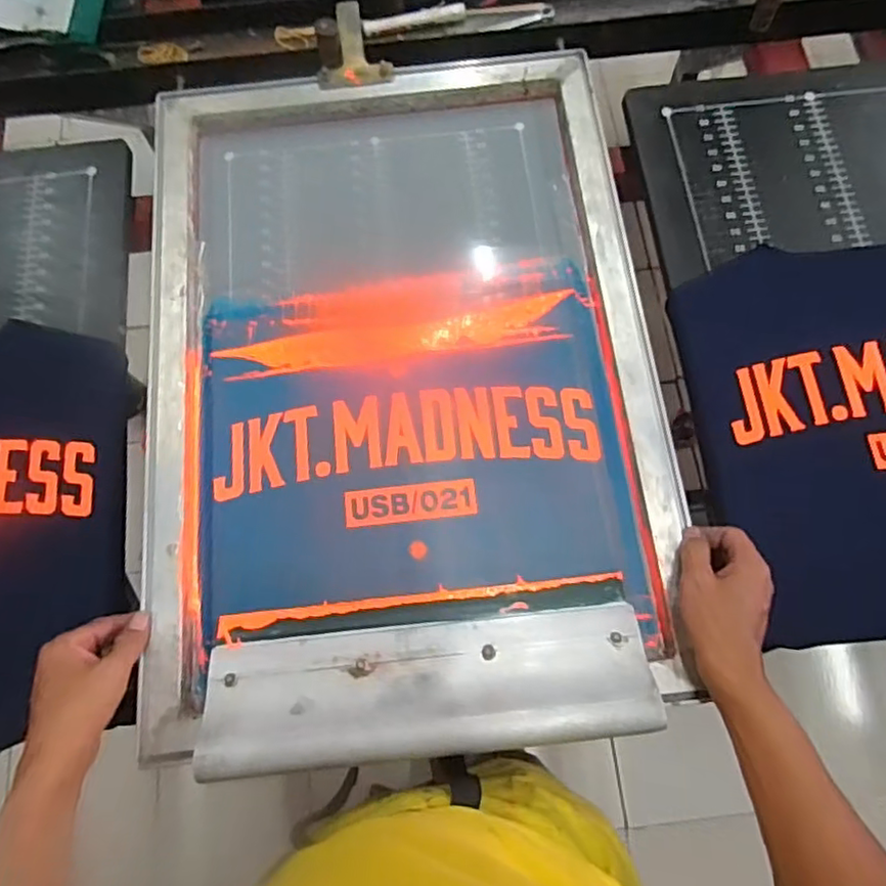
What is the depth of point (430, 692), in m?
0.491
